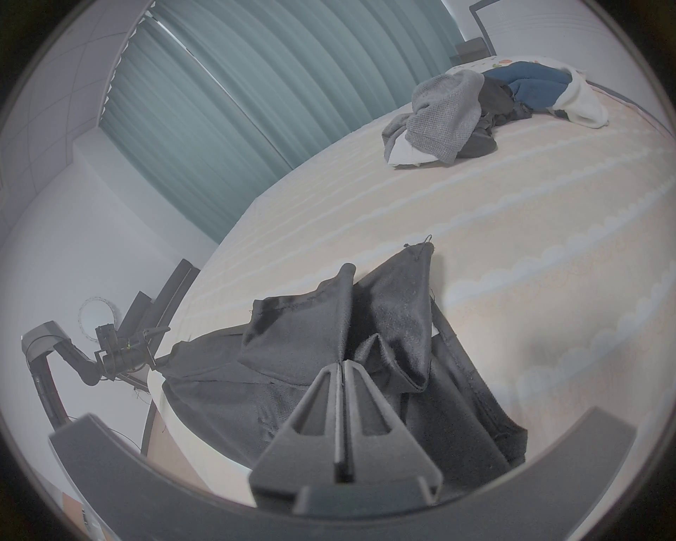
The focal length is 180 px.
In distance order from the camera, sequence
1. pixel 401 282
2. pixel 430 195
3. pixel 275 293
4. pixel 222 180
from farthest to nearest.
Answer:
1. pixel 222 180
2. pixel 275 293
3. pixel 430 195
4. pixel 401 282

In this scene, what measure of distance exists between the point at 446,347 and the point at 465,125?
277 mm

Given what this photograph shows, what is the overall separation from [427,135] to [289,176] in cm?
106.2

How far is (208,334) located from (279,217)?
367mm

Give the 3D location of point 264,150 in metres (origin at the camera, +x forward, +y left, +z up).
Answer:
(1.355, 0.634, 1.049)

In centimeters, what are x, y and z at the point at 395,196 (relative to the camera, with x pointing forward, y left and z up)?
(24.6, -8.4, 10.7)

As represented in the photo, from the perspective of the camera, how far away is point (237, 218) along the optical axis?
1.962 meters

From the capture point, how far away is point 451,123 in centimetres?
17.8

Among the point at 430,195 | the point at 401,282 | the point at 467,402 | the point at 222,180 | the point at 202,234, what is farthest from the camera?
the point at 202,234

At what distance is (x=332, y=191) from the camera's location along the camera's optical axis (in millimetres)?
400

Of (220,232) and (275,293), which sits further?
(220,232)

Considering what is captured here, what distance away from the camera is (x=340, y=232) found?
0.270 m

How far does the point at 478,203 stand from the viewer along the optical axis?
157mm

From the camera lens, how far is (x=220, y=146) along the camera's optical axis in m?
1.307

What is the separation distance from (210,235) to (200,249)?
24.2cm

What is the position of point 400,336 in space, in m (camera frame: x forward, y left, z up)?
(0.113, -0.041, -0.044)

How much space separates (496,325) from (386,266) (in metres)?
0.093

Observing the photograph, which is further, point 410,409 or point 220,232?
point 220,232

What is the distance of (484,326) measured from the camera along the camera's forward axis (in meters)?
0.100

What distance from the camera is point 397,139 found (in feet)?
0.935

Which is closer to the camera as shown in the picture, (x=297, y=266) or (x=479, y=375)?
(x=479, y=375)

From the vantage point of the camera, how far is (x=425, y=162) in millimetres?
261

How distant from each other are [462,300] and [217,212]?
8.038 feet
